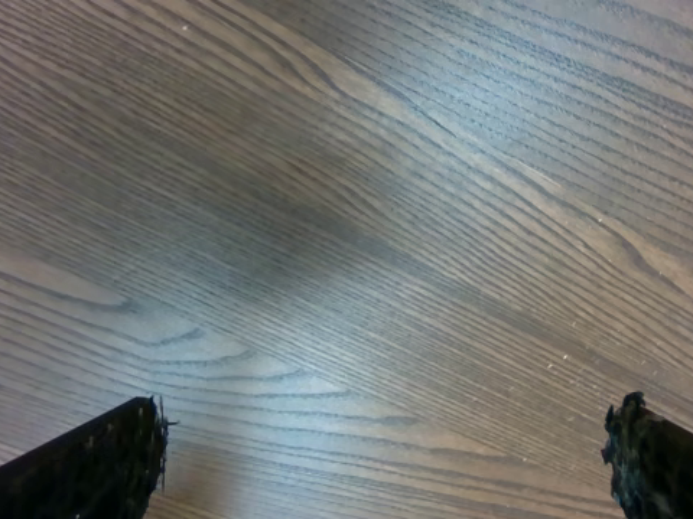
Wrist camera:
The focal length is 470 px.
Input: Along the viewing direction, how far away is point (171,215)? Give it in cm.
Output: I'd estimate 24.9 centimetres.
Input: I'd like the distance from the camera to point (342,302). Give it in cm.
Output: That's 26.5 centimetres.
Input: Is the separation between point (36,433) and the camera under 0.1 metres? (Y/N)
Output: N
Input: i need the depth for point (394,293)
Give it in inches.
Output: The camera is 10.4 inches from point (394,293).
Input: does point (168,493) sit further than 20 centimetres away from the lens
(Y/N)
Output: Y
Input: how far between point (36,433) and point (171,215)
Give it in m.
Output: It's about 0.161 metres.
